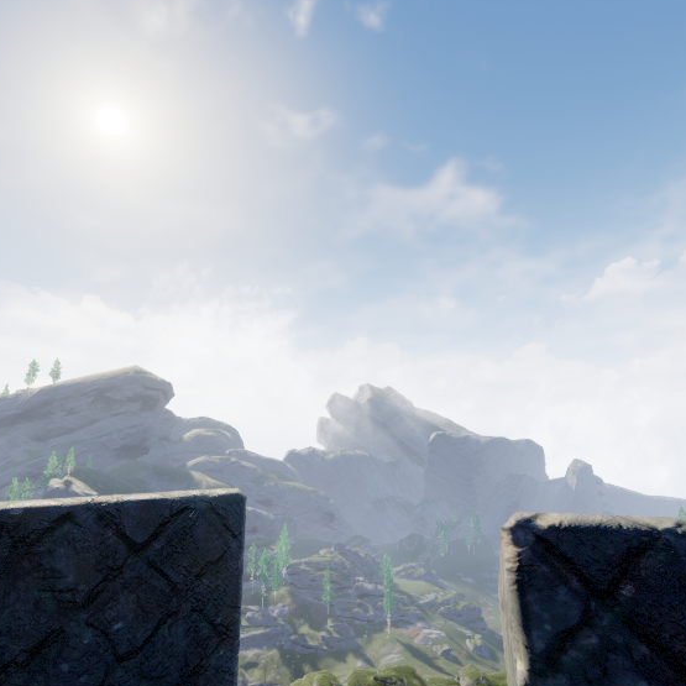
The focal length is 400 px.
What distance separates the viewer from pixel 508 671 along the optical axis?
1.65 meters

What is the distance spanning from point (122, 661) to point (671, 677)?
1.66m

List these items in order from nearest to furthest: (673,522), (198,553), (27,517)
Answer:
(673,522)
(27,517)
(198,553)

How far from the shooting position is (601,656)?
3.18 ft

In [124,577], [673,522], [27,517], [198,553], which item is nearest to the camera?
[673,522]

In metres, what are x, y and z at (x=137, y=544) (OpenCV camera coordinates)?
(-0.79, 0.78, 1.54)

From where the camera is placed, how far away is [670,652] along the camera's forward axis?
937mm

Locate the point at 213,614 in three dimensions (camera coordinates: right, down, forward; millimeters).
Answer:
(-521, 1088, 1610)

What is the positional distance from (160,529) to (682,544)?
65.9 inches

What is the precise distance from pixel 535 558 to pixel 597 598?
149 mm

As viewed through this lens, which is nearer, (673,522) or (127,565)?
(673,522)

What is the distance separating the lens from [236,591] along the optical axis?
168cm

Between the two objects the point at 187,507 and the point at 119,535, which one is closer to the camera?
the point at 119,535

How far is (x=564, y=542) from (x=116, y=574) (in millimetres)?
1520

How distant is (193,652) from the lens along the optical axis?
61.1 inches

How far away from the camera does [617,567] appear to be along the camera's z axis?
997 millimetres

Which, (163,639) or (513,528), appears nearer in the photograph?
(513,528)

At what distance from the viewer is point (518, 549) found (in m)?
1.07

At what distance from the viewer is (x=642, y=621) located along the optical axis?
962 millimetres

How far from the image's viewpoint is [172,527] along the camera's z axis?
1607mm

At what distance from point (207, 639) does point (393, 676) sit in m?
65.3

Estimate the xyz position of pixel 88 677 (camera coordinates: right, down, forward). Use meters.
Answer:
(-0.88, 1.16, 1.39)

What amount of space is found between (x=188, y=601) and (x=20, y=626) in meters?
0.53
